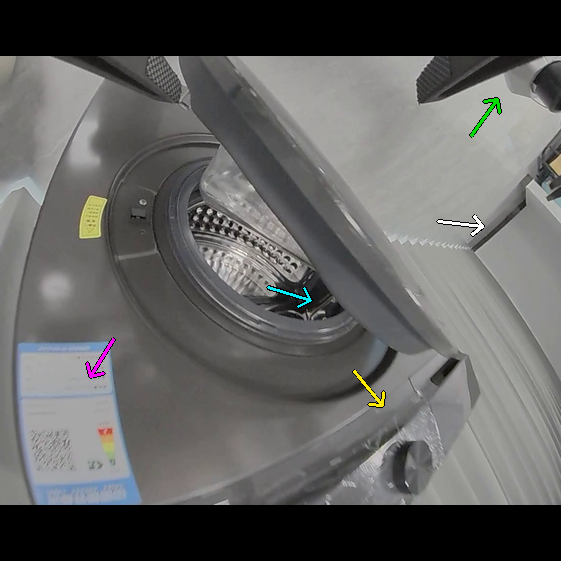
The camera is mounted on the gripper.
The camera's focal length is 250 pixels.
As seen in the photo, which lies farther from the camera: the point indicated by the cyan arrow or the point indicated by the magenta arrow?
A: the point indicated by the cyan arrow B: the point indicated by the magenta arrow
A: the point indicated by the cyan arrow
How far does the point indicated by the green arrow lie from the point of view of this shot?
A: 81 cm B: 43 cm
A: 81 cm
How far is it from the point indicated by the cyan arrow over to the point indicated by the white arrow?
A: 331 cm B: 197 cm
A: 331 cm
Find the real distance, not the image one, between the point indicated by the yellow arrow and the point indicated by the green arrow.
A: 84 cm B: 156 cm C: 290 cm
B: 156 cm
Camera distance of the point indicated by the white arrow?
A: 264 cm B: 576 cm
A: 264 cm
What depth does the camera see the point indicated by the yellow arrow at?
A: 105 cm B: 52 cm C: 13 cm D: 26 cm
D: 26 cm
